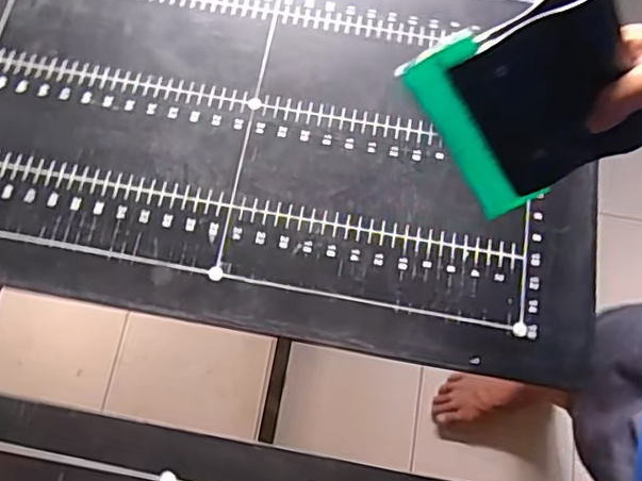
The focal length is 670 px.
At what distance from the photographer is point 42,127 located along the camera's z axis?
0.585m

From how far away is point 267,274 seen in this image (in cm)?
55.7

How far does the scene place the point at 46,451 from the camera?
1.680 ft

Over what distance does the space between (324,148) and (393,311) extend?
155 millimetres

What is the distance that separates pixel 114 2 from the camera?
62.4 cm

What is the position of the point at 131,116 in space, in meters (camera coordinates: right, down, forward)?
(-0.172, -0.113, 0.594)

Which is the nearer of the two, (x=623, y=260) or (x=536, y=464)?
(x=536, y=464)

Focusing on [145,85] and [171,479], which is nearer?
[171,479]

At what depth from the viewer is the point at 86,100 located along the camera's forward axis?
0.596 m

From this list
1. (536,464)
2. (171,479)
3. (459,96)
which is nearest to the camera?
(459,96)

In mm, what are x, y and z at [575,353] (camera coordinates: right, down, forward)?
(199, 87, 548)

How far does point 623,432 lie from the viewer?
2.060ft

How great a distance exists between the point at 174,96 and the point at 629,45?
14.72 inches

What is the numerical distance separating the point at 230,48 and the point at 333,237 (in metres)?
0.209

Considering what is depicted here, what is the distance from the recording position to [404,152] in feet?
1.960

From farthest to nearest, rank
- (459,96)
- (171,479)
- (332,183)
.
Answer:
(332,183) → (171,479) → (459,96)

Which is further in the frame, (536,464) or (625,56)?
(536,464)

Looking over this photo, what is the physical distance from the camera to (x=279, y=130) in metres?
0.595

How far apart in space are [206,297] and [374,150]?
0.196m

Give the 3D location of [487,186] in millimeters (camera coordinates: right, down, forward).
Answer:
(121, -41, 496)

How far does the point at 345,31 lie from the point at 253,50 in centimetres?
9.0

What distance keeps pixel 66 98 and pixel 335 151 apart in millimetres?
250

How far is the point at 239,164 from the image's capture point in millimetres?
584
